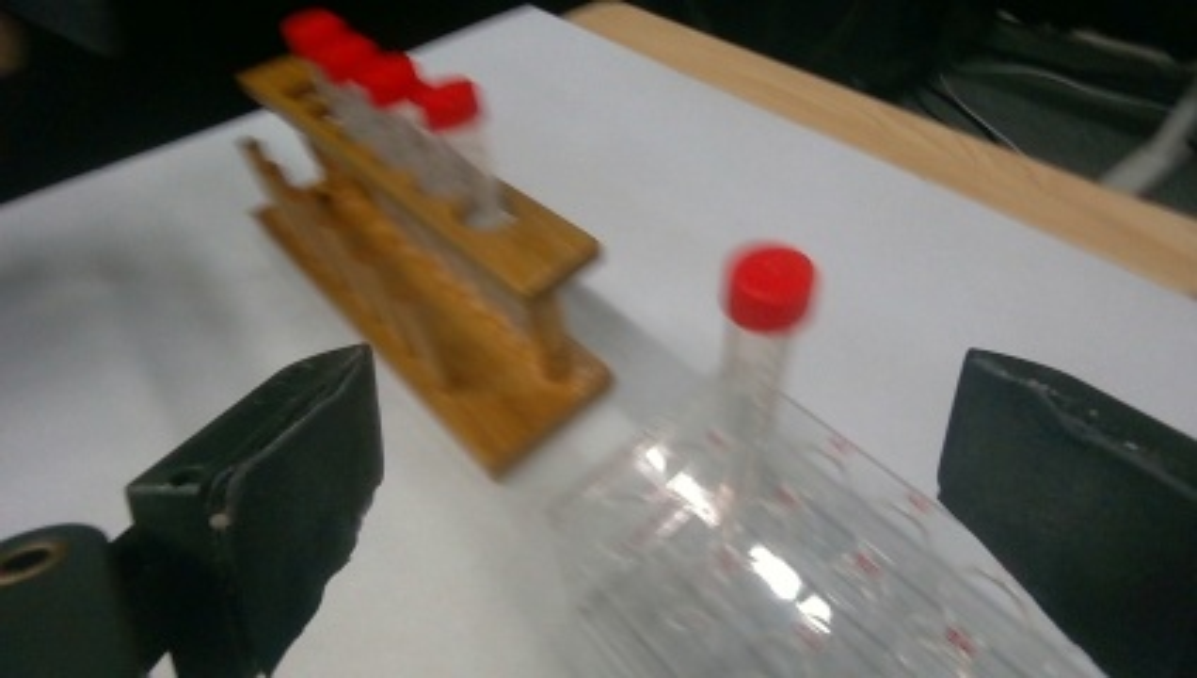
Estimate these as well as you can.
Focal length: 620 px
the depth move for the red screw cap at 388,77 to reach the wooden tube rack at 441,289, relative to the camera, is farther
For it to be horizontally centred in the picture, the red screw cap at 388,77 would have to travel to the right.
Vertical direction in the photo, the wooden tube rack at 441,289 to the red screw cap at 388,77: up.
